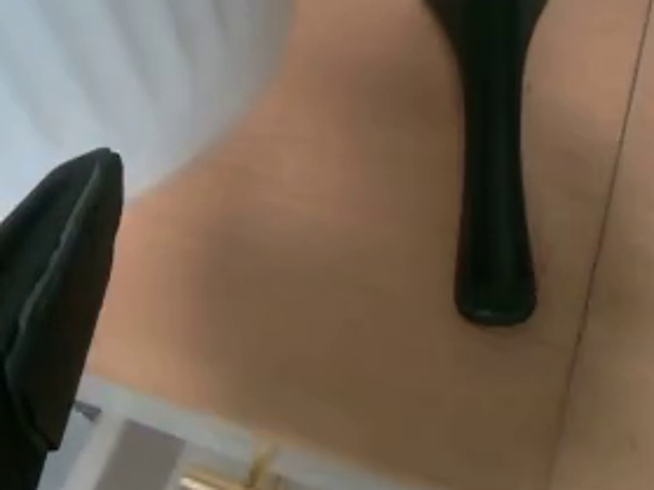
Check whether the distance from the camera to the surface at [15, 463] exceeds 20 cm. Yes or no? no
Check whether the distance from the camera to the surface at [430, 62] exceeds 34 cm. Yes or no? no
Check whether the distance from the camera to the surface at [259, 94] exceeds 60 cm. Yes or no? no
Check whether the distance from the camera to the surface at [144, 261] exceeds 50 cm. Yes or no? no
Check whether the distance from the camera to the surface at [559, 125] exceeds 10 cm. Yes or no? yes
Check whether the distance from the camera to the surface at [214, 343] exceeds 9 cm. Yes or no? yes
